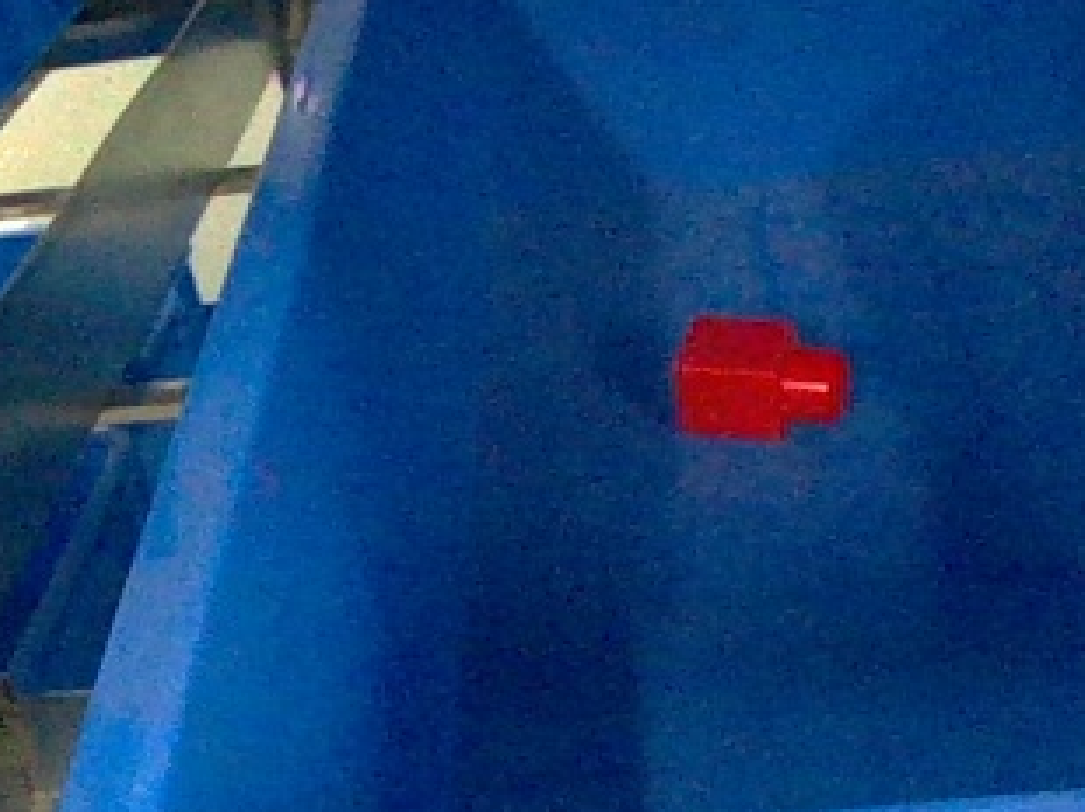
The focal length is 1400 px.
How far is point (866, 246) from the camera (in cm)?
58.9
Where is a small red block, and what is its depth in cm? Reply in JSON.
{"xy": [761, 379], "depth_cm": 49.5}
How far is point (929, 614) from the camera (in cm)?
43.9
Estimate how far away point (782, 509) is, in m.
0.484
